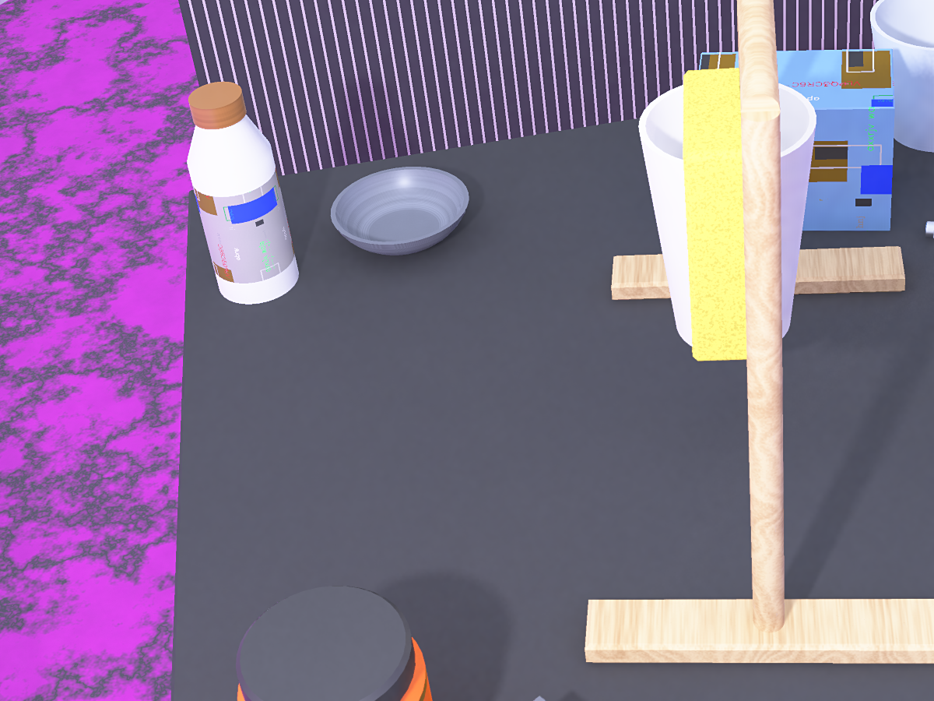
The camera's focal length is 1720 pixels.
Tell me how far into the scene the sponge at pixel [714, 213] sits, measured from the camera. Answer in a sentence.
Answer:
The range from the camera to the sponge at pixel [714, 213] is 0.654 metres.
distance camera the bowl at pixel [400, 209]
Answer in a sentence.
Answer:
The bowl at pixel [400, 209] has a depth from the camera of 1.062 metres.
Would you say the spot at pixel [888, 370] sits under 0.41 metres away from the camera?
Answer:
nope
Between the spot at pixel [19, 610] and the spot at pixel [427, 667], what's closest to the camera? Answer in a sentence.
Answer:
The nearer to the camera, of the spot at pixel [19, 610] and the spot at pixel [427, 667], is the spot at pixel [427, 667].
What is the distance between the camera and the bottle at pixel [239, 198]? Answer in a sentence.
Answer:
The camera sees the bottle at pixel [239, 198] at a depth of 0.964 metres.
Does the camera see the spot at pixel [70, 371] from a shorter distance than the spot at pixel [819, 188]?
Answer:
nope
Checking: how far is the bowl at pixel [400, 209] from the sponge at pixel [714, 213]? Answer in a sentence.
Answer:
The distance separating the bowl at pixel [400, 209] and the sponge at pixel [714, 213] is roughly 0.431 metres.
